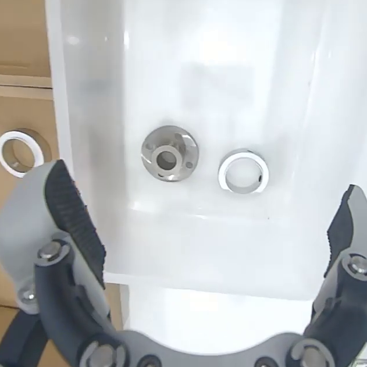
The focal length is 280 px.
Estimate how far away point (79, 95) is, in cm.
18.5
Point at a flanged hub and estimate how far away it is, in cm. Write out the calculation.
Pixel: (170, 154)
Edge pixels: (145, 138), (193, 170)
Span in the image = sqrt((193 - 145)^2 + (170 - 138)^2) = 58 px
True span ≈ 5.5 cm
Distance from the camera = focal length * true span / span in the image = 280 * 5.5 / 58 = 26.6 cm
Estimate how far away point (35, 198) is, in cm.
8.6
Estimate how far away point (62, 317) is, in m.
0.068
